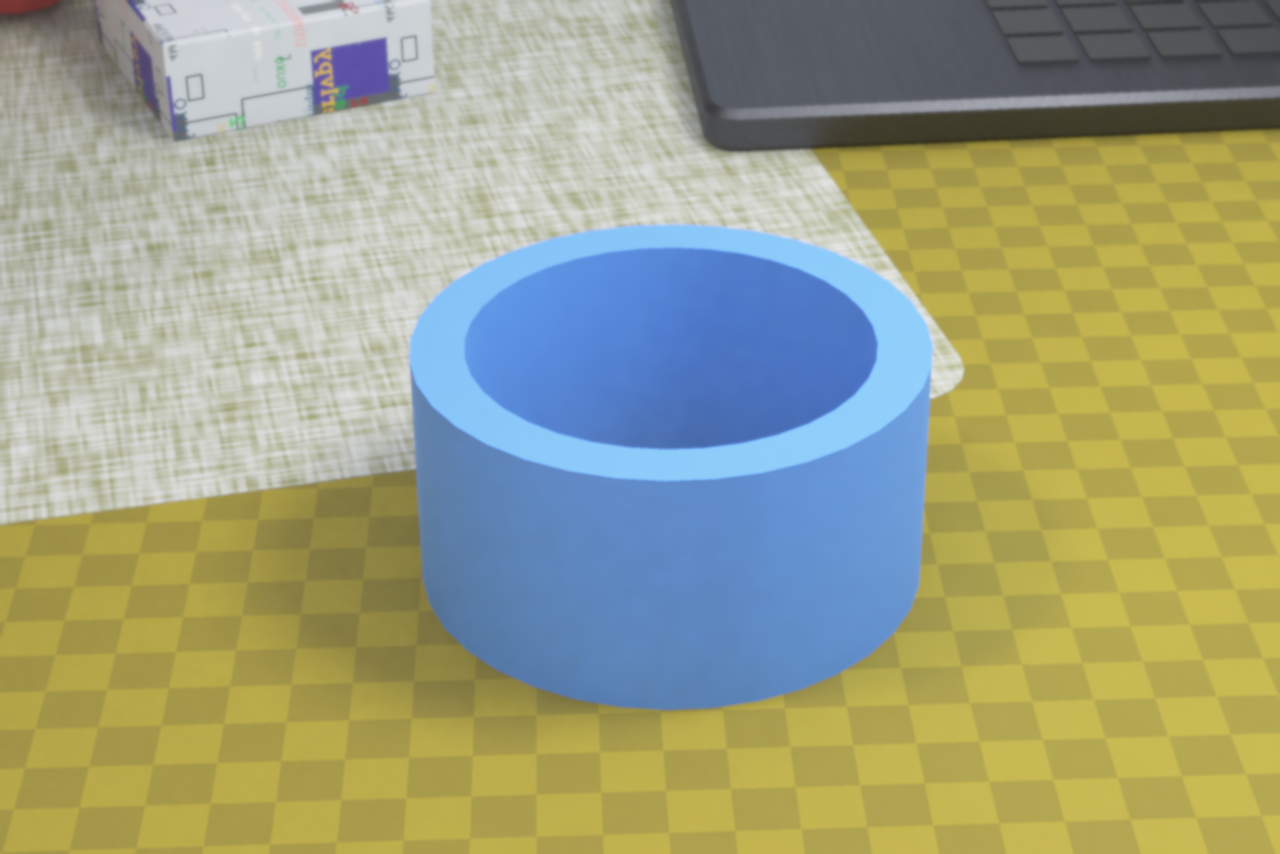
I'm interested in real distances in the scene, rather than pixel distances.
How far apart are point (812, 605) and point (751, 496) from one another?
2.9 centimetres

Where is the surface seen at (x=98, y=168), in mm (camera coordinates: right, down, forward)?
(-137, -65, 652)

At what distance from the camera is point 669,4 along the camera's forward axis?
74.4cm

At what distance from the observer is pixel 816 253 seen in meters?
0.504

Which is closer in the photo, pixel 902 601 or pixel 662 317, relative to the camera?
pixel 902 601

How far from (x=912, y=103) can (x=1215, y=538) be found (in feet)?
0.616

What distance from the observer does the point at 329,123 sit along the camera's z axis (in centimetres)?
67.4

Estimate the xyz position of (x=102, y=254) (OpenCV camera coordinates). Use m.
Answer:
(-0.127, -0.041, 0.611)

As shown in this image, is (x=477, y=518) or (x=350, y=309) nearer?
(x=477, y=518)

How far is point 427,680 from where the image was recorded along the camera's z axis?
1.529 feet

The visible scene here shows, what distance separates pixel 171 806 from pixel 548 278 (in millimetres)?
129

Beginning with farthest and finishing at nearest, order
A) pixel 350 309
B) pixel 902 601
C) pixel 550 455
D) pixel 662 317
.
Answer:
pixel 350 309 > pixel 662 317 > pixel 902 601 > pixel 550 455

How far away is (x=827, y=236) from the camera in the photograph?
616 mm

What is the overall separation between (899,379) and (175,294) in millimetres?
204

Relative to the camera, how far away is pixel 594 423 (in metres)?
0.524

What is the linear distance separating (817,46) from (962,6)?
50 mm

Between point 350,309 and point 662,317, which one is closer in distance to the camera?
point 662,317

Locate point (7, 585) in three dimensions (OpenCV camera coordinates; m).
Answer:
(-0.121, 0.030, 0.493)

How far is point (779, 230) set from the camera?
61.9cm

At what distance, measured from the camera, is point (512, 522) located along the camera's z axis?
0.448 meters

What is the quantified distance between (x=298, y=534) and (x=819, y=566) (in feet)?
0.373

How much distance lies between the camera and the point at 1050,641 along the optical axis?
47.5 cm

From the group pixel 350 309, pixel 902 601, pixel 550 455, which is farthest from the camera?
pixel 350 309
